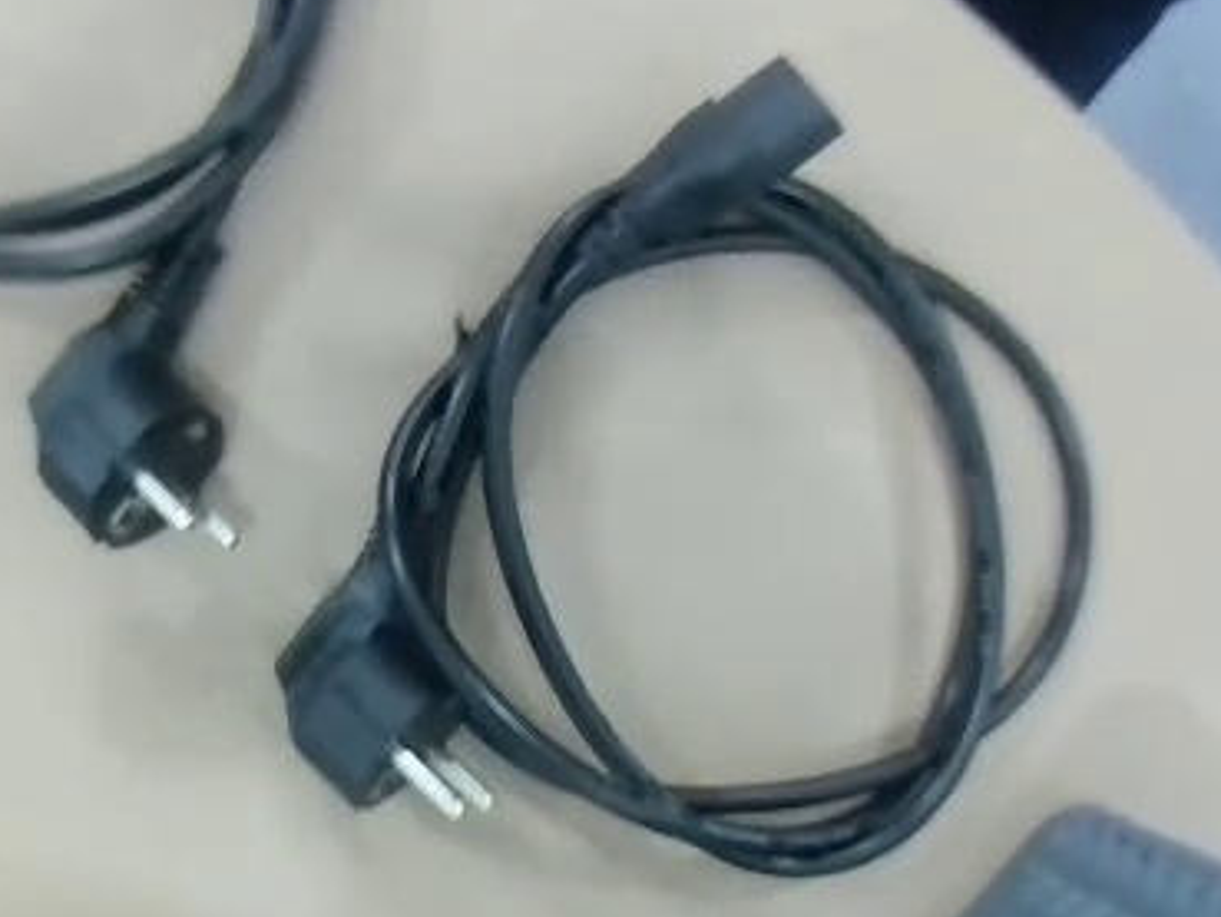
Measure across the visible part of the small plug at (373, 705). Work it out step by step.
True span ≈ 3.4 cm
Opposite edges: (296, 746), (436, 672)
Span in the image = √((436 - 296)² + (746 - 672)²) = 158 px
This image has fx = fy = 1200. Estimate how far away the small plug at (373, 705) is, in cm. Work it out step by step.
Distance from the camera = focal length × true span / span in the image = 1200 × 3.4 / 158 = 25.8 cm
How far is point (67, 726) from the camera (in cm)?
27.4
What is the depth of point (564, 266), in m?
0.245
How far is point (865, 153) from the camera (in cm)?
25.6
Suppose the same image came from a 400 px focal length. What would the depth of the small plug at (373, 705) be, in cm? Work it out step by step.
Distance from the camera = focal length × true span / span in the image = 400 × 3.4 / 158 = 8.6 cm
